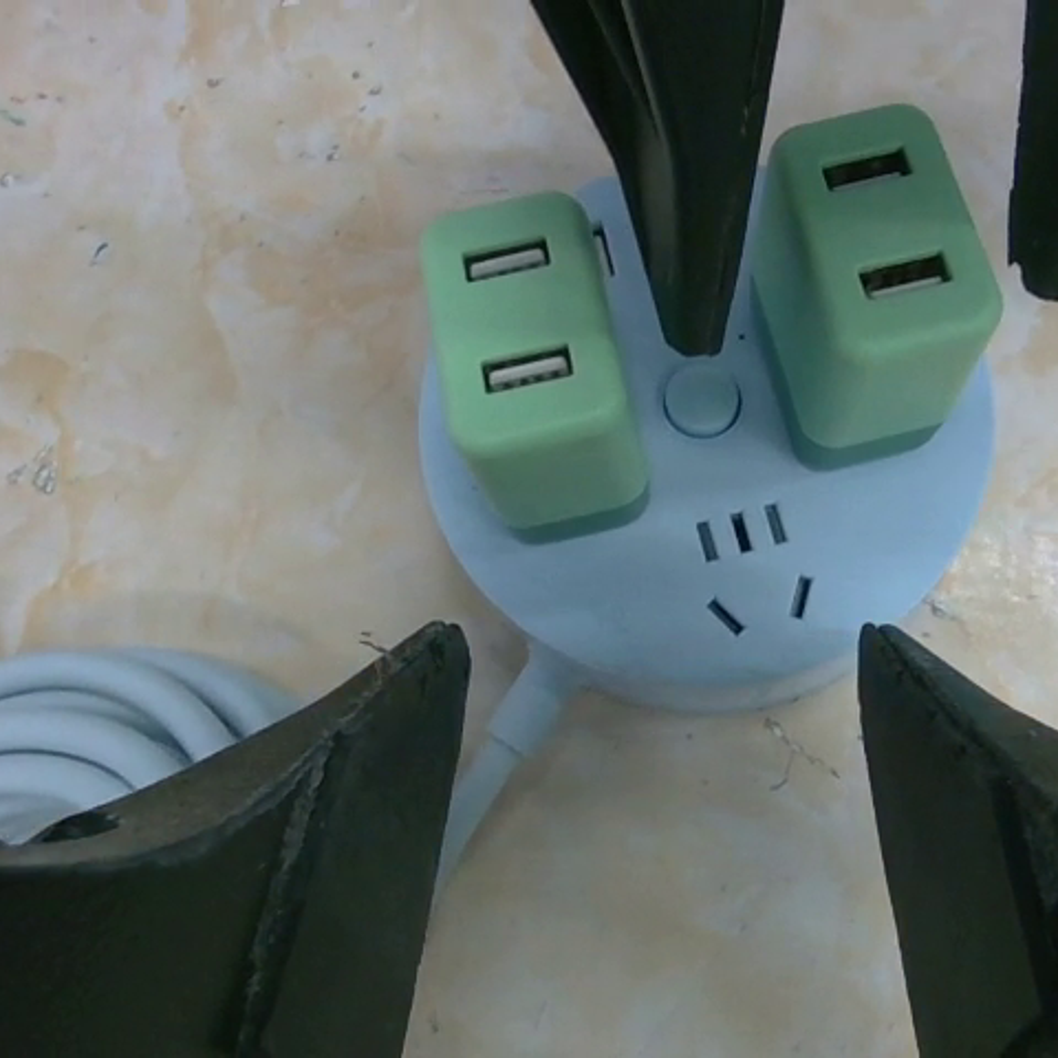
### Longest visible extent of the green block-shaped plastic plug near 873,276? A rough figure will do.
The span of the green block-shaped plastic plug near 873,276 along its longest direction is 0.05 m.

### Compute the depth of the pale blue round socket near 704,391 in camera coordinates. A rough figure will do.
The pale blue round socket near 704,391 has a depth from the camera of 0.18 m.

